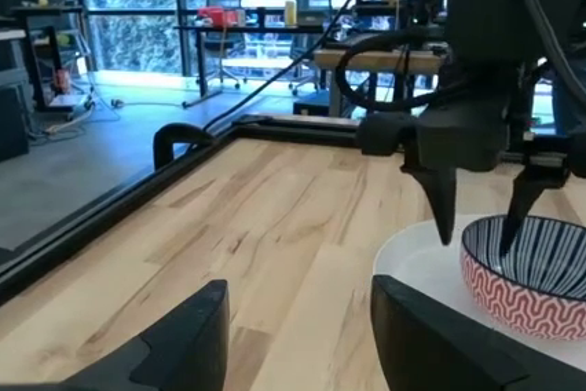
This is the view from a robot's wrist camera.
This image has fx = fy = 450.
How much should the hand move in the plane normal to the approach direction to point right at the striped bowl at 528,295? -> It's 6.4 inches right and 3.3 inches down.
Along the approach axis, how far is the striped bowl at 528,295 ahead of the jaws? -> 6.0 inches forward.
